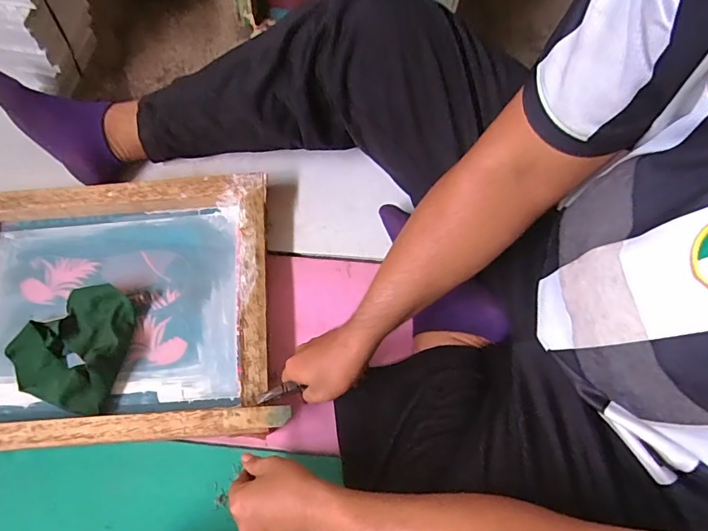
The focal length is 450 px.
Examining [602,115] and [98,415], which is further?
[98,415]

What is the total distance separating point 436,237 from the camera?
17.25 inches

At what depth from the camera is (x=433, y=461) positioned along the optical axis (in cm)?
49.3

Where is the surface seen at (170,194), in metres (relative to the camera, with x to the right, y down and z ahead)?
(-0.272, -0.103, 0.656)

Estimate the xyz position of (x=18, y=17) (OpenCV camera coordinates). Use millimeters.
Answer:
(-484, -355, 638)

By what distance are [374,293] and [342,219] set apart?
238mm

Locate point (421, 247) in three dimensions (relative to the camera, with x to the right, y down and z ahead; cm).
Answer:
(6.3, -1.6, 44.8)

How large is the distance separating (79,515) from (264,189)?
49.4 centimetres

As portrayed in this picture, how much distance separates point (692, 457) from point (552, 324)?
13.8cm

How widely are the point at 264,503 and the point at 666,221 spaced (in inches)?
16.35

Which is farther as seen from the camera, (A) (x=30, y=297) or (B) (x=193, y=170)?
(B) (x=193, y=170)

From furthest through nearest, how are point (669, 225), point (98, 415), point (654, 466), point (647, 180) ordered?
point (98, 415) → point (654, 466) → point (647, 180) → point (669, 225)

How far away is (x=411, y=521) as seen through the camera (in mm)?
386

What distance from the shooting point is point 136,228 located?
26.20 inches

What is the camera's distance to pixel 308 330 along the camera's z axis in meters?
0.631

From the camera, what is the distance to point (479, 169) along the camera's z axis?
0.412 m

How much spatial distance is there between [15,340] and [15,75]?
0.434 m

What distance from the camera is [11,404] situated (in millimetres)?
558

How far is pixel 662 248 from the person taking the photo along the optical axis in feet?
0.970

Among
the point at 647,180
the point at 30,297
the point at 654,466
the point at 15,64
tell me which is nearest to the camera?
the point at 647,180

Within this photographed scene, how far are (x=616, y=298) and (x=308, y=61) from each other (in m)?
0.435

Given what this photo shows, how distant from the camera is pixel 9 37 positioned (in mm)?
652

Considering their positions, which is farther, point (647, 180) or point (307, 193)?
point (307, 193)
